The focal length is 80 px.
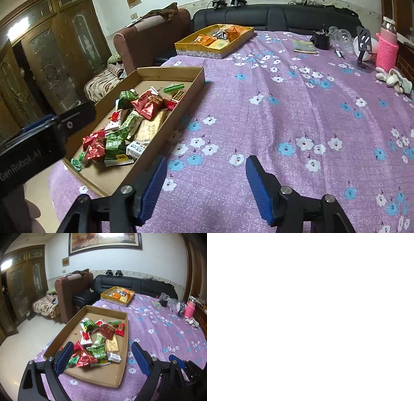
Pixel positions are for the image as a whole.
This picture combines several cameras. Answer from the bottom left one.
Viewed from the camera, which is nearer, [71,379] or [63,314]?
[71,379]

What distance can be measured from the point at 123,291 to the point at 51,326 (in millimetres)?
1638

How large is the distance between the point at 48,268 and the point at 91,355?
3.501 meters

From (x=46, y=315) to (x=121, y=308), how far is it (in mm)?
1840

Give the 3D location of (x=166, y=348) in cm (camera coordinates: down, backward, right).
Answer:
(10.6, -21.7, 24.0)

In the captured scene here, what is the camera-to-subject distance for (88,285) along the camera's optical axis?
1.643 metres

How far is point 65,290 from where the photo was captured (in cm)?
113.6

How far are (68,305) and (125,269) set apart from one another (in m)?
1.413

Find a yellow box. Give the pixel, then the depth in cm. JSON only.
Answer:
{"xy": [110, 299], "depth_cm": 49.8}

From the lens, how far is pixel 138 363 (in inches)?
3.24

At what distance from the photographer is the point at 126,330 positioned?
0.879 ft

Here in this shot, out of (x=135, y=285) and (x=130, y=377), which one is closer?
(x=130, y=377)

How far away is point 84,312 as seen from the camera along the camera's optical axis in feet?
1.238

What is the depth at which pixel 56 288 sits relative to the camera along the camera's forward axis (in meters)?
1.112

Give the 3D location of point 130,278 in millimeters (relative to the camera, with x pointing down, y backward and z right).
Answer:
(-843, -1372, 566)

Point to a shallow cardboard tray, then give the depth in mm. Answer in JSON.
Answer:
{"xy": [89, 310], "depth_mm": 392}

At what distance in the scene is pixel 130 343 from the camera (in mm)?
254

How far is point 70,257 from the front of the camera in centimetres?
162.5

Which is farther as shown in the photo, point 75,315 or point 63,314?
point 63,314

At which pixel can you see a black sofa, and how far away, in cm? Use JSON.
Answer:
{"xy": [129, 284], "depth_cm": 137.3}
